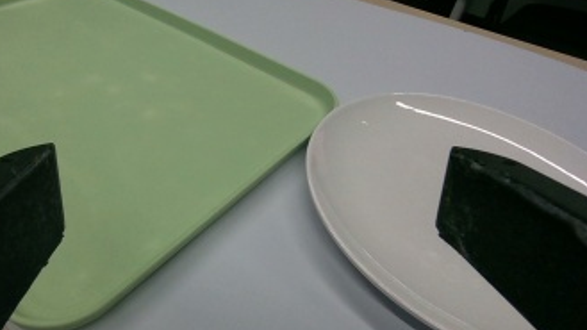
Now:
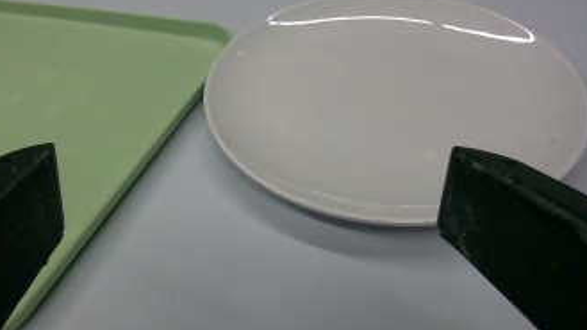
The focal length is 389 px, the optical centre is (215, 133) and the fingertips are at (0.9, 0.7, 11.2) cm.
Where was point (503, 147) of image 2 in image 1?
out of view
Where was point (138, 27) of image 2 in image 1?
[245, 60]
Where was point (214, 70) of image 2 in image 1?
[321, 128]
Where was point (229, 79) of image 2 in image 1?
[333, 143]
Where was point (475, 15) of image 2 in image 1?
[579, 160]
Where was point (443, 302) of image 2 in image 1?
out of view
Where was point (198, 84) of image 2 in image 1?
[303, 137]
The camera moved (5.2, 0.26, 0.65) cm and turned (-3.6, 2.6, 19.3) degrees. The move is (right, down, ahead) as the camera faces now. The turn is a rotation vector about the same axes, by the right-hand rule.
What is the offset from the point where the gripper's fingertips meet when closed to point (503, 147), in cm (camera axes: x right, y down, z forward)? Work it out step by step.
In image 1: out of view, so can't triangulate
Depth by eye ≈ 19.7 cm
Right of the camera ≈ 14.8 cm
Down from the camera ≈ 0.7 cm
Offset = (right, down, depth) - fingertips = (14.8, 0.7, 19.7) - (0.9, 0.7, 11.2) = (13.9, 0.0, 8.5) cm
Is that point where the fingertips would close? no
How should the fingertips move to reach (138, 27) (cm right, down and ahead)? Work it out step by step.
In image 1: (245, 60)
Lens distortion: small
With the camera's turn undone = (245, 60) rotated by (3.6, -2.6, -19.3) degrees = (198, 32)
Shift in x = 198 - 138 = 60 px
Pixels from centre = 198 - 215 = -17 px
Depth = (focal length * move right - pixels from centre * move ahead) / shift = (389 * 5.2 - (-17) * 0.65) / 60 = (2022.8 - (-11.05)) / 60 = 2033.85 / 60 = 33.9 cm
Right of the camera = (x - centre x) * depth / focal length = (138 - 215) * 33.9 / 389 = -6.7 cm
Down from the camera = (y - centre y) * depth / focal length = (27 - 133) * 33.9 / 389 = -9.2 cm
Offset = (right, down, depth) - fingertips = (-6.7, -9.2, 33.9) - (0.9, 0.7, 11.2) = (-7.6, -9.9, 22.7) cm
Is that point where the fingertips would close? no
